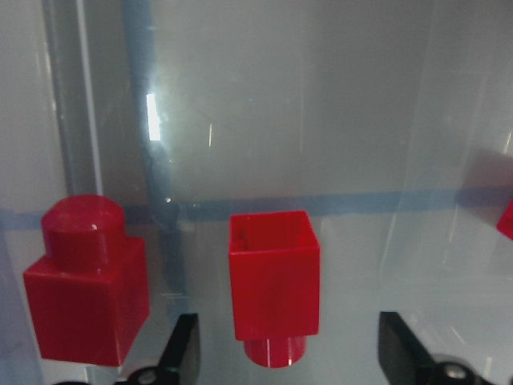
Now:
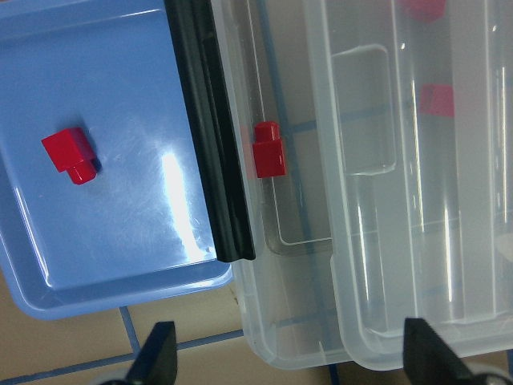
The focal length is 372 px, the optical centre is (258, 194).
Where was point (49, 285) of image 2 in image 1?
out of view
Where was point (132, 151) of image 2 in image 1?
out of view
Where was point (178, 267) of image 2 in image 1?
out of view
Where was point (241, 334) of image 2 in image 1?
out of view
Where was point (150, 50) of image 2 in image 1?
out of view
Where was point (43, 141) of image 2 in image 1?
out of view
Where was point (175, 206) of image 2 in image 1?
out of view
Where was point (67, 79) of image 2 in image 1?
out of view
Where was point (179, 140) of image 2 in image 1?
out of view
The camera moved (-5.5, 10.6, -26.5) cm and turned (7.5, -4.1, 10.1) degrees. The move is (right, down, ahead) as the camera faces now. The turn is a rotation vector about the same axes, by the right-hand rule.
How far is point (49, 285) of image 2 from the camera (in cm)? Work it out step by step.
In image 1: out of view, so can't triangulate
Depth by eye ≈ 44.4 cm
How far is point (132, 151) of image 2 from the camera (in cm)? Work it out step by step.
In image 1: out of view, so can't triangulate
Depth by eye ≈ 41.8 cm
